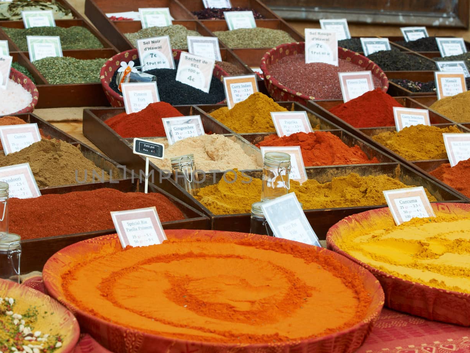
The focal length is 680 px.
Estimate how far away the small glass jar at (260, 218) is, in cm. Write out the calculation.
Opposite edges: (259, 201), (268, 235)
Actual size ≈ 9.8 cm
Size in the image = √((268 − 259)² + (235 − 201)²) = 35 px
Distance = focal length × actual size ÷ size in the image = 680 × 9.8 ÷ 35 = 190.4 cm
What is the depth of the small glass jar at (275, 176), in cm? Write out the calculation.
Opposite edges: (276, 151), (273, 198)
Actual size ≈ 13.2 cm
Size in the image = √((276 − 273)² + (198 − 151)²) = 47 px
Distance = focal length × actual size ÷ size in the image = 680 × 13.2 ÷ 47 = 191.0 cm
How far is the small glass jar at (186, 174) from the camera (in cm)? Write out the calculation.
Opposite edges: (183, 155), (192, 195)
Actual size ≈ 14.3 cm
Size in the image = √((192 − 183)² + (195 − 155)²) = 41 px
Distance = focal length × actual size ÷ size in the image = 680 × 14.3 ÷ 41 = 237.2 cm
